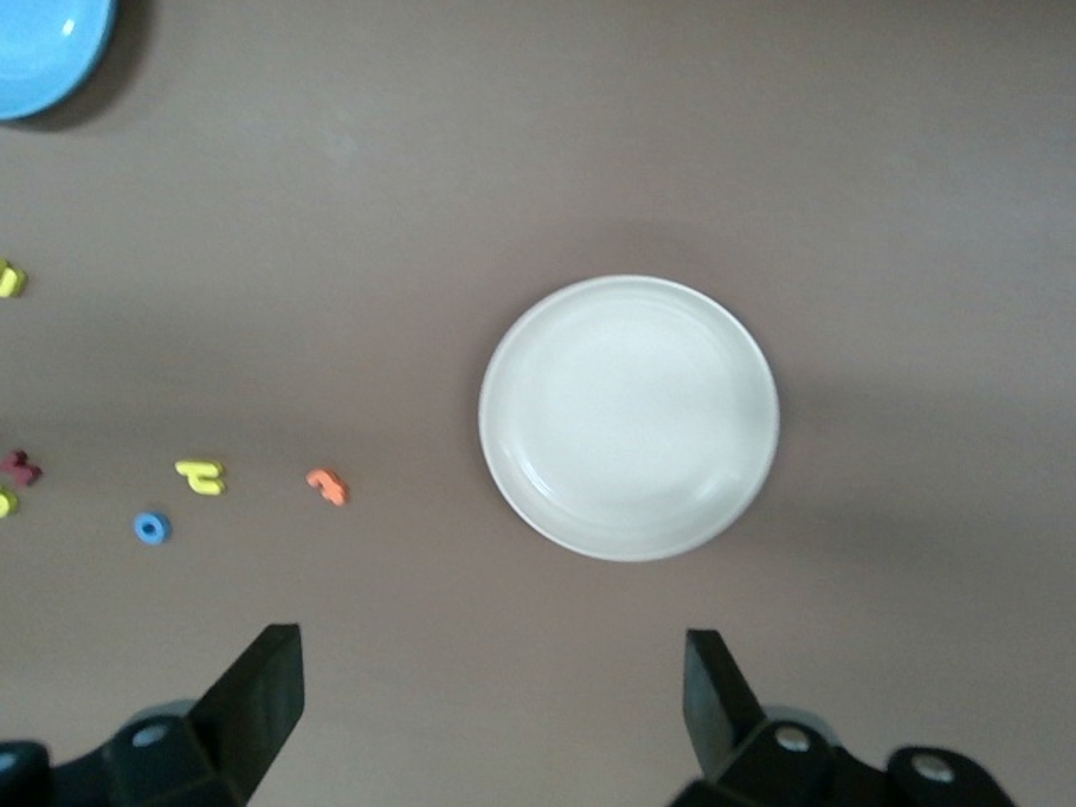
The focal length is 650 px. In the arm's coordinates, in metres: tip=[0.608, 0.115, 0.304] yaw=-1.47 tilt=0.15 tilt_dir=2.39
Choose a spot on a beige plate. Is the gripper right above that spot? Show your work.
Beige plate: at (627, 417)
Going straight down, the gripper lands at: (570, 400)
Offset right in the image ≈ 0.041 m
Offset up in the image ≈ -0.012 m
Image right, in the arm's axes = (cos(yaw), sin(yaw)) = (cos(-1.47), sin(-1.47)) = (0.101, -0.995)
Image up, in the arm's axes = (-sin(yaw), cos(yaw)) = (0.995, 0.101)
Move = offset right * image right + offset up * image up = 0.041 * (0.101, -0.995) + (-0.012) * (0.995, 0.101) = (-0.008, -0.042) m
New position = tip + move = (0.608, 0.115) + (-0.008, -0.042) = (0.600, 0.073) m
Length of the move = sqrt((-0.008)^2 + (-0.042)^2) = 0.043 m
Lined up (within 0.02 m)? 0.043 >= 0.02, so no
